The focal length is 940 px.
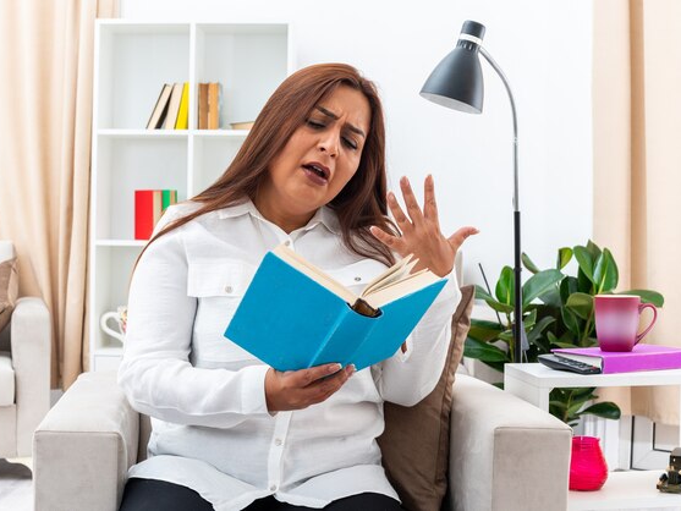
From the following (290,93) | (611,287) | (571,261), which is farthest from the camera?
(571,261)

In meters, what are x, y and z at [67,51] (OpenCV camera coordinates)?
(-1.15, -0.86, 3.95)

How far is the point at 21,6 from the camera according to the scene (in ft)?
13.0

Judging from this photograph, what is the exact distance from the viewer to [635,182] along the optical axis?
3288 millimetres

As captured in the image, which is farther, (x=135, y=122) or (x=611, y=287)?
(x=135, y=122)

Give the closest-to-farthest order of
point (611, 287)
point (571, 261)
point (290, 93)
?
point (290, 93), point (611, 287), point (571, 261)

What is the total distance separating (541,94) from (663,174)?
90 centimetres

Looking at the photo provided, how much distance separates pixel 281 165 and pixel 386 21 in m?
2.40

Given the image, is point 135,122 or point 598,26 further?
point 135,122

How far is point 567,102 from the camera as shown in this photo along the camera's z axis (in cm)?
365

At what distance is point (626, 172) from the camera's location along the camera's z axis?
3236 mm

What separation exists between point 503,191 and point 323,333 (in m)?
2.77

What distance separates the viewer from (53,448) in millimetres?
1473

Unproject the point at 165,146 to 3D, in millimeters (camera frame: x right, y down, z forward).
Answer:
(-745, -466, 4000)

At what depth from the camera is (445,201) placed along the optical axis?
390cm

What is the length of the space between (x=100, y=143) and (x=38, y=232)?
470 millimetres

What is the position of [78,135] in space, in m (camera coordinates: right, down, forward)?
(-1.09, -0.50, 3.90)

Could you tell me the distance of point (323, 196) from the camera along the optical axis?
1663mm

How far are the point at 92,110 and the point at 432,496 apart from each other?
277cm

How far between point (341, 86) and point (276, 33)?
2.34 meters

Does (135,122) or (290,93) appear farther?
(135,122)

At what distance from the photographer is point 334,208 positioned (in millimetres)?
1807

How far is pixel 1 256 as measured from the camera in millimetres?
3699
